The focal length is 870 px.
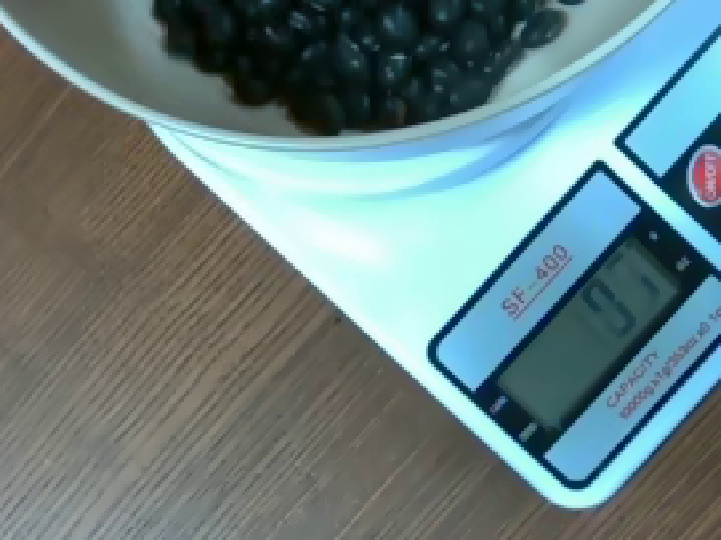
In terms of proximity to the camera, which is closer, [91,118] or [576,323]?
[576,323]

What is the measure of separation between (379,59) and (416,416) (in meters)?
0.098

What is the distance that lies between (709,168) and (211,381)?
0.150 metres

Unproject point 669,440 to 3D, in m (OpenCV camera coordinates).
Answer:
(0.085, 0.047, 0.229)

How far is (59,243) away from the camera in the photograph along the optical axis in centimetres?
27.0

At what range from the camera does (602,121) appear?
22.2 centimetres

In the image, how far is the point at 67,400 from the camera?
262mm

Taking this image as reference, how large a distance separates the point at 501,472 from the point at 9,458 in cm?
14.7

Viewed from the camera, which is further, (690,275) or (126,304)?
(126,304)

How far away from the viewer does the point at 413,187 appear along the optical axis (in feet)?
0.722

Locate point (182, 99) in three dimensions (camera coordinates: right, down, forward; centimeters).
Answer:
(-4.0, -3.8, 20.4)

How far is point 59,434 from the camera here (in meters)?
0.261

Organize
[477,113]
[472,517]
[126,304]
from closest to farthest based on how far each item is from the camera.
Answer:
[477,113]
[472,517]
[126,304]

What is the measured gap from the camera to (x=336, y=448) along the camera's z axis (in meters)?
0.246

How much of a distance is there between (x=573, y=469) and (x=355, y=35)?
120mm

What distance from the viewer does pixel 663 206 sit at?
219 mm

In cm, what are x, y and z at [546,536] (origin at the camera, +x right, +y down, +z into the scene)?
(5.2, 7.4, 23.2)

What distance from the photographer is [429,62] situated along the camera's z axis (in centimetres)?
20.6

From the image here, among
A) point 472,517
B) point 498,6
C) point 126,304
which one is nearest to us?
point 498,6

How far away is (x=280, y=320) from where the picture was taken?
0.833ft

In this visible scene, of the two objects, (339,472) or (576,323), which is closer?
(576,323)

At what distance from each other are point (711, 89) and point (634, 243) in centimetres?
4.4

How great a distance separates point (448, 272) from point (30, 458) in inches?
5.47
